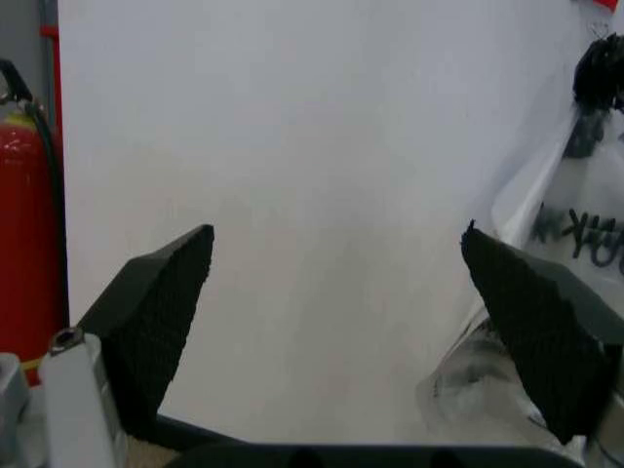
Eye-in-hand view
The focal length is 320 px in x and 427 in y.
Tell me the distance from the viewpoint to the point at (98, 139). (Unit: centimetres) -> 53.2 cm
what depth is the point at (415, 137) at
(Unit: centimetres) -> 46.9 cm
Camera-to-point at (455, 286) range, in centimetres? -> 49.4 cm
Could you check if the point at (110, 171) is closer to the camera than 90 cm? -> yes
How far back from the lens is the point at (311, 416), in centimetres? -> 56.4 cm
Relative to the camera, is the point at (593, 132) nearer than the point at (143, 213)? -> yes
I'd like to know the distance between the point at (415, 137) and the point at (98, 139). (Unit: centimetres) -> 52.1 cm
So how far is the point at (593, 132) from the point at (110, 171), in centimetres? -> 72.4 cm
